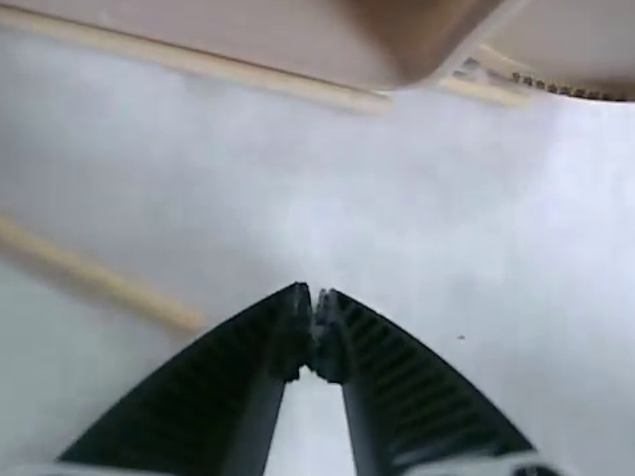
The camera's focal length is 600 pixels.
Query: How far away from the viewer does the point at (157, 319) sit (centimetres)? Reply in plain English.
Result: The point at (157, 319) has a depth from the camera of 13.5 cm.
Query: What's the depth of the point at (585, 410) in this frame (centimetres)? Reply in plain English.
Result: The camera is separated from the point at (585, 410) by 14.6 cm.
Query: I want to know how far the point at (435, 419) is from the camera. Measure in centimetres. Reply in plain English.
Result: The point at (435, 419) is at a depth of 9.1 cm.
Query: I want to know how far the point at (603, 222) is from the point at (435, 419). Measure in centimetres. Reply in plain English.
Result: The point at (603, 222) and the point at (435, 419) are 8.5 cm apart.
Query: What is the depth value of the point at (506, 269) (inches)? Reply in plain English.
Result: Relative to the camera, the point at (506, 269) sits at a depth of 5.7 in.
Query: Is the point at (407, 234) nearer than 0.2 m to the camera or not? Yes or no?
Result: yes
